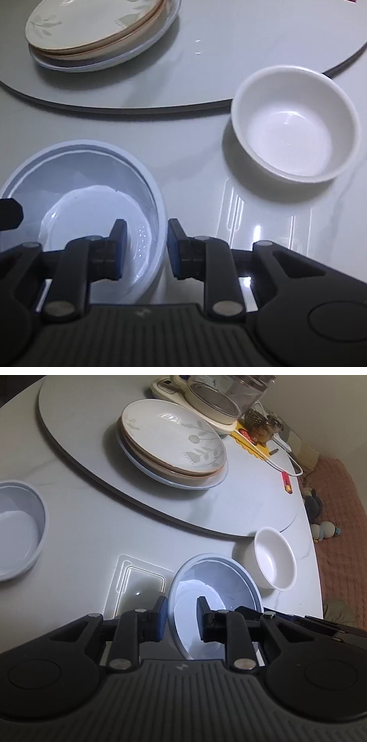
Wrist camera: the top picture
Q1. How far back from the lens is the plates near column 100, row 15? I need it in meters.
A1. 0.31 meters.

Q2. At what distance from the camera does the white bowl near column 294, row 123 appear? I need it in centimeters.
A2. 27 centimeters.

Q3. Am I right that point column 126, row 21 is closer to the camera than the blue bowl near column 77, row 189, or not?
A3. No.

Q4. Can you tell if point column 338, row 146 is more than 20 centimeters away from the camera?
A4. Yes.

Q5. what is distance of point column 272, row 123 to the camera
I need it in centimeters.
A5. 28 centimeters.

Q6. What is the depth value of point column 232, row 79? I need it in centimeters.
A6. 28 centimeters.

